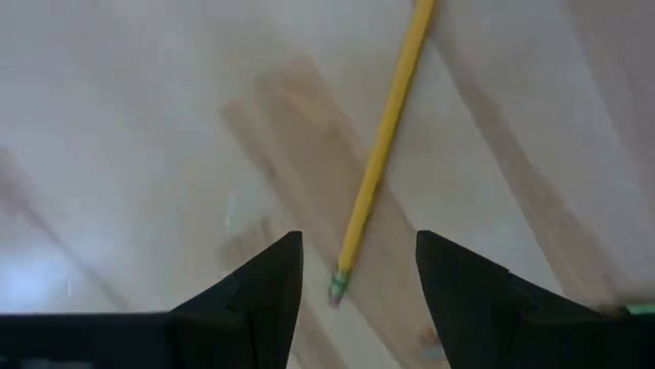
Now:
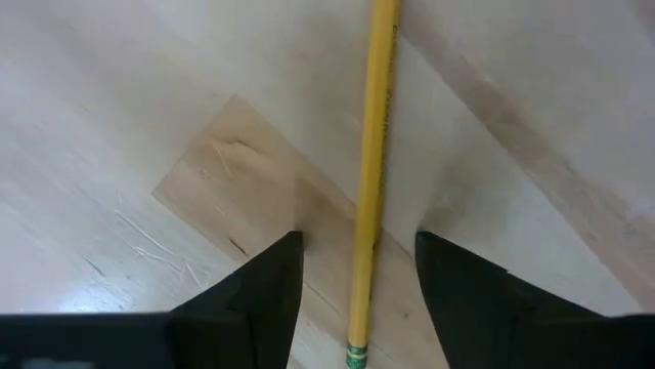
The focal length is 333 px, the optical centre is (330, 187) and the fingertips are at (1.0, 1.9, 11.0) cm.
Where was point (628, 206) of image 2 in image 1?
[562, 203]
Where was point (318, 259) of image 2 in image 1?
[328, 191]
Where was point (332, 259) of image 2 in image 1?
[338, 191]
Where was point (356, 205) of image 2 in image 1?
[368, 155]
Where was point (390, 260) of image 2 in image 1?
[385, 207]
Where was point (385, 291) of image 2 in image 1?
[375, 233]
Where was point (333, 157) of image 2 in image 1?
[360, 115]
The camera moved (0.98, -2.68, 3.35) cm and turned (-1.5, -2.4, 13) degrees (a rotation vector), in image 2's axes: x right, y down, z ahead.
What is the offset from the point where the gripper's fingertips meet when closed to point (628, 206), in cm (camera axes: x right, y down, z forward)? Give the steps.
In image 1: (562, 203)
Lens distortion: small
Corrected for the turn = (562, 203) rotated by (1.5, 2.4, -13) degrees = (580, 139)
Shift in y = 139 - 206 = -67 px
Pixels from centre = 139 - 187 = -48 px
Depth = (focal length * move down - pixels from centre * move ahead) / shift = (333 * (-2.68) - (-48) * 3.35) / (-67) = (-892.44 - (-160.8)) / (-67) = -731.64 / (-67) = 10.9 cm
Right of the camera = (x - centre x) * depth / focal length = (628 - 330) * 10.9 / 333 = 9.8 cm
Down from the camera = (y - centre y) * depth / focal length = (206 - 187) * 10.9 / 333 = 0.6 cm
From the fingertips = (right, down, depth) - fingertips = (9.8, 0.6, 10.9) - (1.0, 1.9, 11.0) = (8.8, -1.3, -0.1) cm
Between the fingers? no
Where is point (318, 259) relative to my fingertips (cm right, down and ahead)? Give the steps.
In image 1: (328, 191)
Lens distortion: small
Corrected for the turn = (328, 191) rotated by (1.5, 2.4, -13) degrees = (342, 181)
Shift in y = 181 - 259 = -78 px
Pixels from centre = 181 - 187 = -6 px
Depth = (focal length * move down - pixels from centre * move ahead) / shift = (333 * (-2.68) - (-6) * 3.35) / (-78) = (-892.44 - (-20.1)) / (-78) = -872.34 / (-78) = 11.2 cm
Right of the camera = (x - centre x) * depth / focal length = (318 - 330) * 11.2 / 333 = -0.4 cm
Down from the camera = (y - centre y) * depth / focal length = (259 - 187) * 11.2 / 333 = 2.4 cm
From the fingertips = (right, down, depth) - fingertips = (-0.4, 2.4, 11.2) - (1.0, 1.9, 11.0) = (-1.4, 0.5, 0.2) cm
Between the fingers? yes
